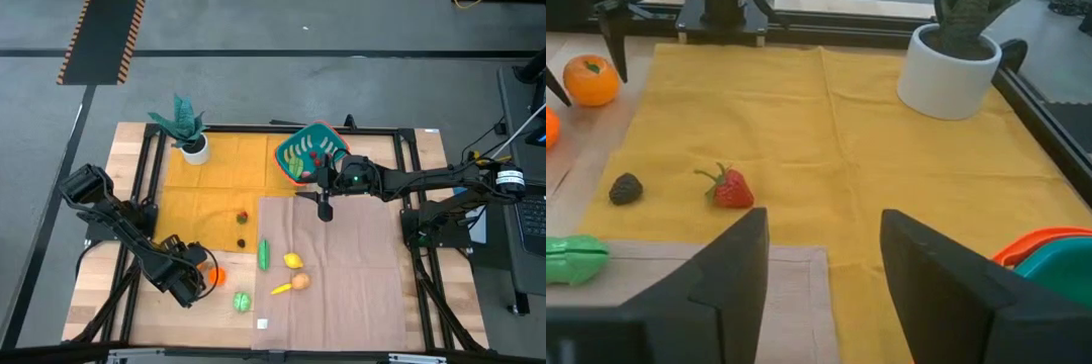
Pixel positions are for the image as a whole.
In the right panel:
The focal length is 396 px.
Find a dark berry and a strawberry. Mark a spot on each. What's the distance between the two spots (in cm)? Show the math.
Dark berry: at (626, 188), depth ≈ 32.3 cm
Strawberry: at (728, 188), depth ≈ 32.1 cm
Offset in the image plane ≈ 8.4 cm
Depth offset = 32.3 − 32.1 = 0.2 cm
Straight-line distance = √(offset in the image plane² + depth offset²) = √(8.4² + 0.2²) = 8.4 cm
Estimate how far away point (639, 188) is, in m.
0.328
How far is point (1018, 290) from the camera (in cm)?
6.3
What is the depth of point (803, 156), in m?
0.387
